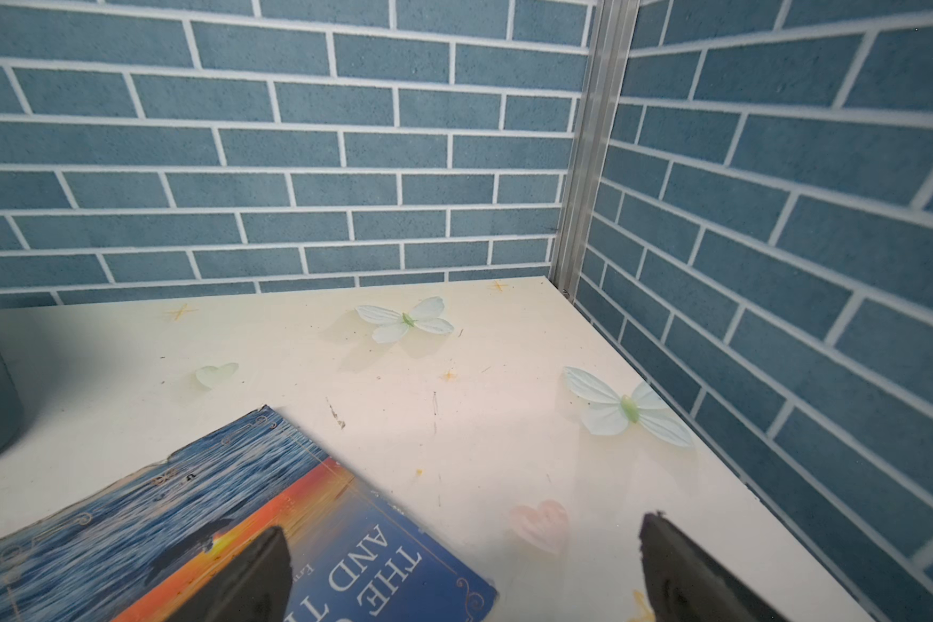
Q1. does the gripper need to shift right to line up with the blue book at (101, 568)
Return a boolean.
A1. False

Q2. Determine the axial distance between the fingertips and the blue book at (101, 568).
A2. 0.047 meters from the fingertips.

